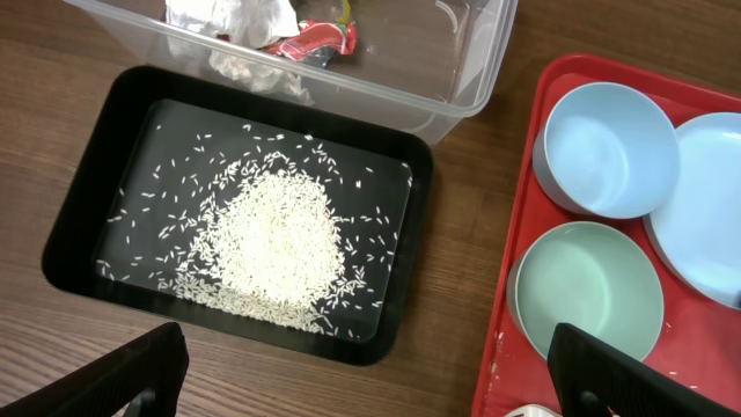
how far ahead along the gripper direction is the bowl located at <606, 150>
About 27.9 centimeters.
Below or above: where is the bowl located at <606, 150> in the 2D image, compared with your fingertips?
Above.
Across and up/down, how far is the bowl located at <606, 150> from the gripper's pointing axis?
Right 22.7 centimeters, down 3.5 centimeters.
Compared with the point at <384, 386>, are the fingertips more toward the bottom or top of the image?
Top.
